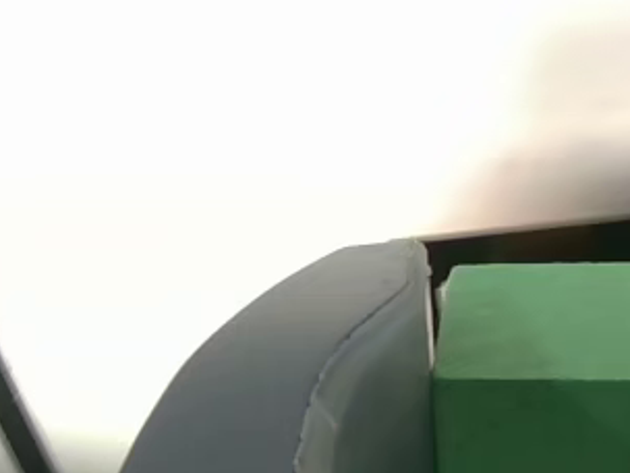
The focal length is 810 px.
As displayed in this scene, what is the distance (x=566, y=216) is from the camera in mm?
273

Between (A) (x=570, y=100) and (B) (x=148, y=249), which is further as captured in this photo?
(B) (x=148, y=249)

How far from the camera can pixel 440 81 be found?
10.50 inches

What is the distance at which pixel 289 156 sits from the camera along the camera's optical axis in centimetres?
28.9

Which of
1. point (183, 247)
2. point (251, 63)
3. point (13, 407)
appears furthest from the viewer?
point (13, 407)

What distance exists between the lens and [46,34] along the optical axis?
0.293m

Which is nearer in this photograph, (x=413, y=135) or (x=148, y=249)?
(x=413, y=135)

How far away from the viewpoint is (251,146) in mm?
291

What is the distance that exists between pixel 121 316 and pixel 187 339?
28 millimetres

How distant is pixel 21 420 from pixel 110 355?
6.0 centimetres

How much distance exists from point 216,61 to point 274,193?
48 millimetres

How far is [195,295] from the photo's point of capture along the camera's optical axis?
12.61 inches

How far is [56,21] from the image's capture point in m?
0.291

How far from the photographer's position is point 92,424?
0.359 meters

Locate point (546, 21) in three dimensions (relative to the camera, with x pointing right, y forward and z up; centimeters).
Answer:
(7.2, 25.2, 6.6)

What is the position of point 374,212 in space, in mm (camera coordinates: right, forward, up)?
(21, 289, 8)

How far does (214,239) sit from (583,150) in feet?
0.448

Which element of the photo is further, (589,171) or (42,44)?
(42,44)

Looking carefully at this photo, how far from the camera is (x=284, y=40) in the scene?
274 mm

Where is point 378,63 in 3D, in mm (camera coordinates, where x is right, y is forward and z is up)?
(21, 269, 56)

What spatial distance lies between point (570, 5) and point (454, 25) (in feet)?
0.119

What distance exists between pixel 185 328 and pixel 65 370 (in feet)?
0.198

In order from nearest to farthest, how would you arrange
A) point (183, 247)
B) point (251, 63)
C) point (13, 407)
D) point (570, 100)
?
1. point (570, 100)
2. point (251, 63)
3. point (183, 247)
4. point (13, 407)
